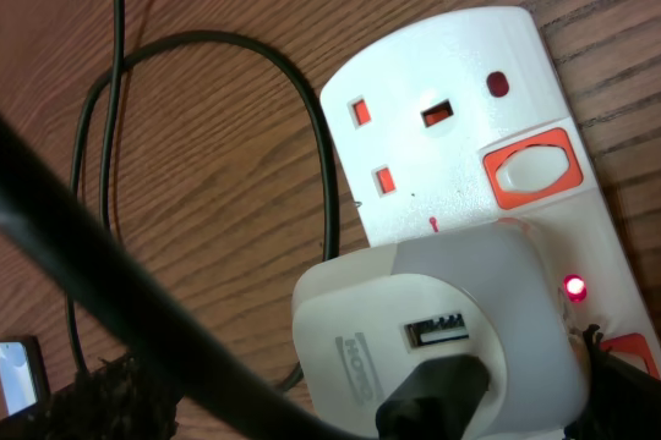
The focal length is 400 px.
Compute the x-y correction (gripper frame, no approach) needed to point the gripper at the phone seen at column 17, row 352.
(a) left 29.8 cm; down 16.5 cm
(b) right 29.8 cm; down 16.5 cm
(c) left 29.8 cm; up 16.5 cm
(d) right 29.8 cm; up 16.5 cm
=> (a) left 29.8 cm; down 16.5 cm
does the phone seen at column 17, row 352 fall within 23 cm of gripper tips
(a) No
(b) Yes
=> (a) No
